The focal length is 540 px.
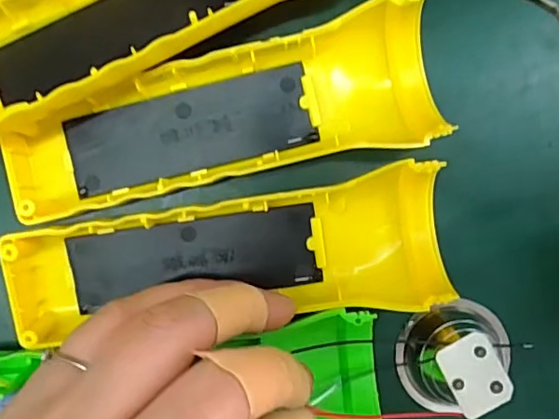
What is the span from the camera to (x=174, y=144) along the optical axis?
200 mm

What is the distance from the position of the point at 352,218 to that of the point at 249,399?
8.5 centimetres

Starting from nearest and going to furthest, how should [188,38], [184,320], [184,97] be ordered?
1. [184,320]
2. [188,38]
3. [184,97]

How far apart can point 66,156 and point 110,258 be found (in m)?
0.041

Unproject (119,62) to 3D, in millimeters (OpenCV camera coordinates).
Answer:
(-51, -46, 170)

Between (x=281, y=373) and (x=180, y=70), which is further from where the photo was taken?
(x=180, y=70)

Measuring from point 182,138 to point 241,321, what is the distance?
75 millimetres

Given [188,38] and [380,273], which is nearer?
[188,38]

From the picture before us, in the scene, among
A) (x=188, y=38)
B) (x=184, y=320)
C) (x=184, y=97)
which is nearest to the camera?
(x=184, y=320)

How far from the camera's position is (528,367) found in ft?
0.727

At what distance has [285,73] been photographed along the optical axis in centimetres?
19.8

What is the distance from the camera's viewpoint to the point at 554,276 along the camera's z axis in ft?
0.714

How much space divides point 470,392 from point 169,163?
0.445 feet

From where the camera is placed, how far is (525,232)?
219 millimetres

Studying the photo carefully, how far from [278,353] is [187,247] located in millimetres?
61

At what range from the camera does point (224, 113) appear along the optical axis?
0.200m

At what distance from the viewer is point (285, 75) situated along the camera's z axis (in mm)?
198

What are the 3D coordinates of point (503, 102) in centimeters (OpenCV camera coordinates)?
(8.7, -4.1, 21.0)

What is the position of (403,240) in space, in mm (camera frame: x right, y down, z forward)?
(48, 12, 207)

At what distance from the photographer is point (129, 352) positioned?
14.2 cm

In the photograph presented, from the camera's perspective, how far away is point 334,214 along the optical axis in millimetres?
199

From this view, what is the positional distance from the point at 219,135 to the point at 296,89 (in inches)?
1.30

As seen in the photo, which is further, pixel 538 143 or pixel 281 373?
pixel 538 143
